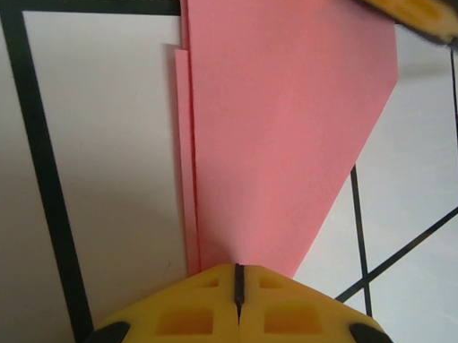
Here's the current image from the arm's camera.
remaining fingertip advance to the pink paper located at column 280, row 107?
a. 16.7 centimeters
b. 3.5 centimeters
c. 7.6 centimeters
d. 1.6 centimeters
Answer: b
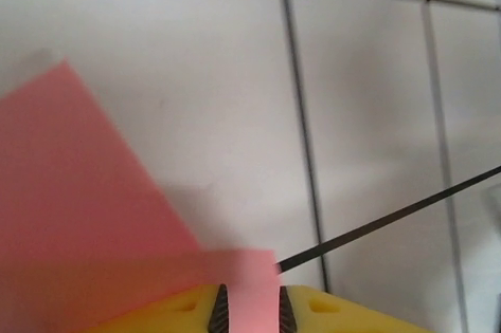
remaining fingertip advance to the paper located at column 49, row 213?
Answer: 1.1 centimeters
